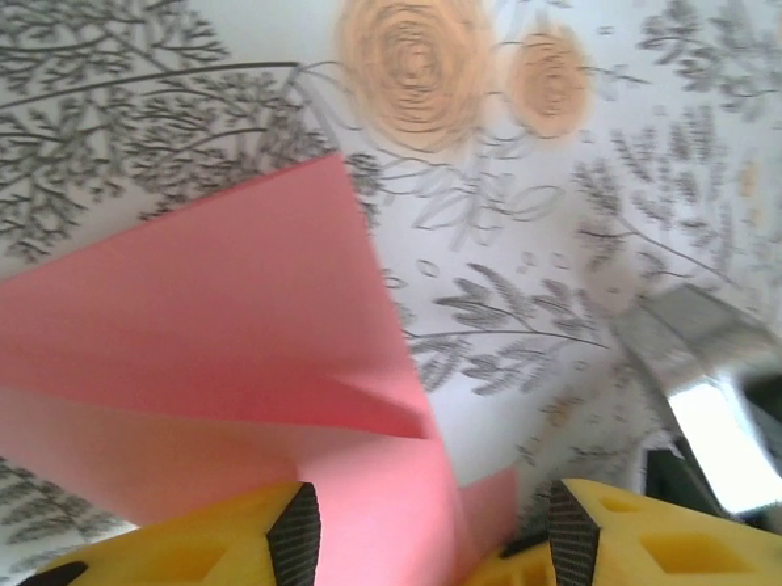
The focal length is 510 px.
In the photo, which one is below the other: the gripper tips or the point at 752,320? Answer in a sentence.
The gripper tips appear below the point at 752,320 in the photo.
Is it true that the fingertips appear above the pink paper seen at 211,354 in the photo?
No.
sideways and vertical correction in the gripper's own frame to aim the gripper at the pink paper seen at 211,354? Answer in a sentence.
It's 4.3 centimetres to the left and 2.2 centimetres up in the gripper's frame.
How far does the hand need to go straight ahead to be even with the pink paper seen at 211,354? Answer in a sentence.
Projected onto the approach axis, the distance from the fingertips to the pink paper seen at 211,354 comes to 1.5 centimetres.
